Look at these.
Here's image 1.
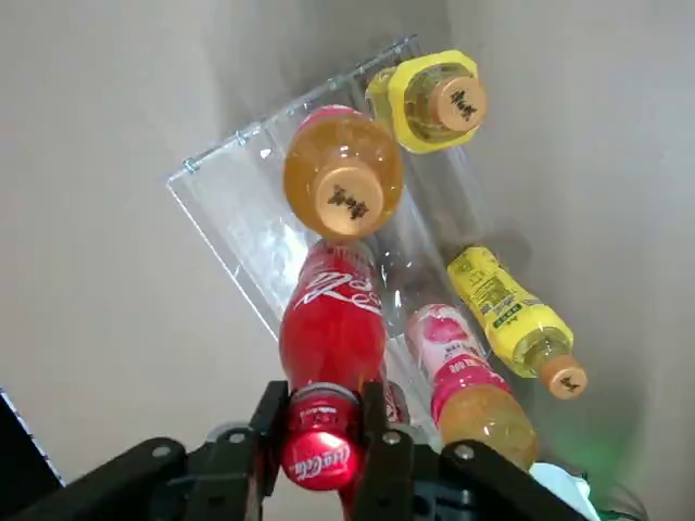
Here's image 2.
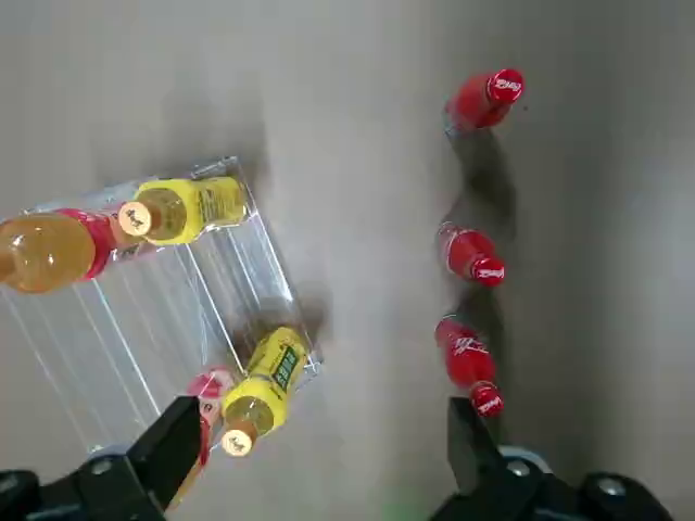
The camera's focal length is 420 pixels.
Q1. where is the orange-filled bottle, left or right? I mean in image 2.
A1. Left

